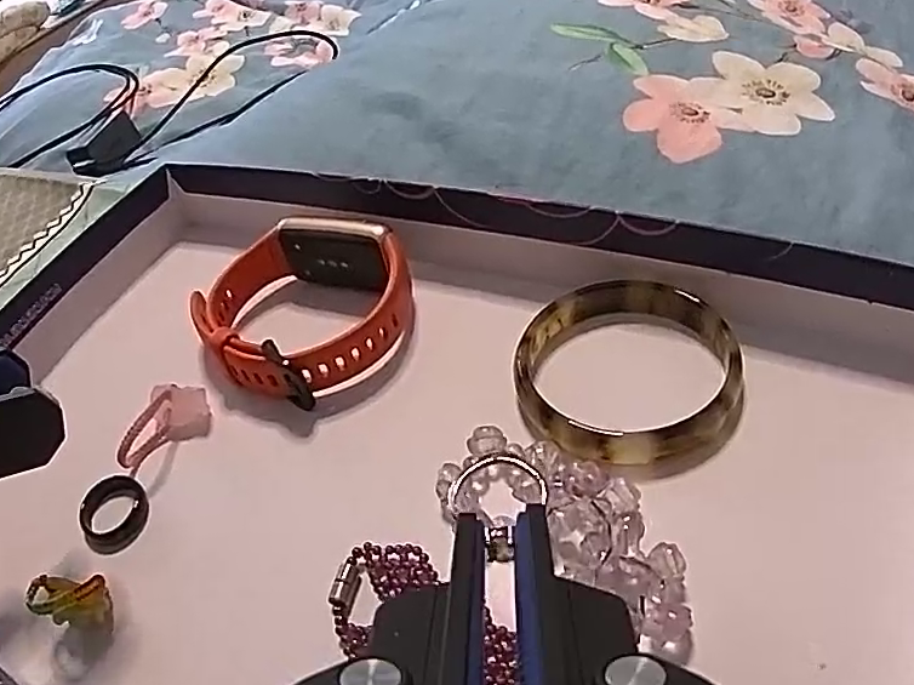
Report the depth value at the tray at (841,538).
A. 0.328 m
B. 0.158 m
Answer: B
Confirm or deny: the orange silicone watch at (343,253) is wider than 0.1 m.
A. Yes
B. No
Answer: B
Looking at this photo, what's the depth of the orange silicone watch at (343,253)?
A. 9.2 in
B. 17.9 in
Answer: A
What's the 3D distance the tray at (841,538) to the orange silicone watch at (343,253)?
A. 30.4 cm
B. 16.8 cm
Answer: B
